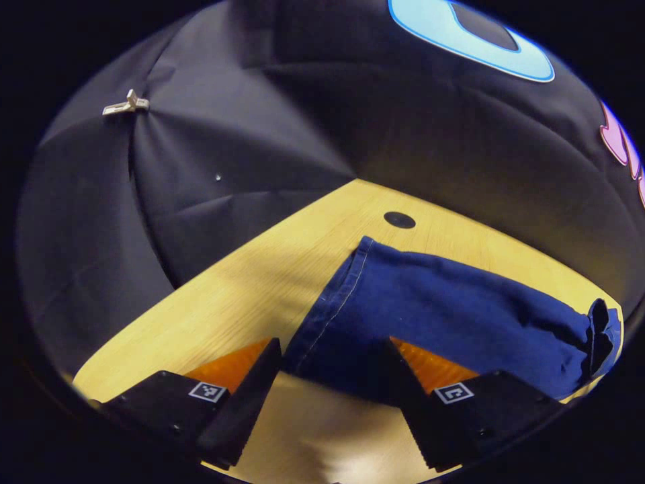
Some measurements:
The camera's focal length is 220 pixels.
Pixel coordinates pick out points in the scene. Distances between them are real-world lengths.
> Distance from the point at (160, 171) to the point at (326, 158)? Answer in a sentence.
The point at (160, 171) lies at a distance from the point at (326, 158) of about 35.6 centimeters.
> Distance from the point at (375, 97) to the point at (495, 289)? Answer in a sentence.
The point at (375, 97) lies at a distance from the point at (495, 289) of about 37.2 centimeters.
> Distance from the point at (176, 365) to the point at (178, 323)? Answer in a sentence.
The point at (176, 365) lies at a distance from the point at (178, 323) of about 4.8 centimeters.
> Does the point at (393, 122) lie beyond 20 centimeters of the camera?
Yes
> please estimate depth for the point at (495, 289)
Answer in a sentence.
In camera coordinates, the point at (495, 289) has a depth of 19.4 centimeters.
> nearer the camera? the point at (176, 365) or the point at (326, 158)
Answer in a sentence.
In the depth comparison of the point at (176, 365) and the point at (326, 158), the closer one is the point at (176, 365).
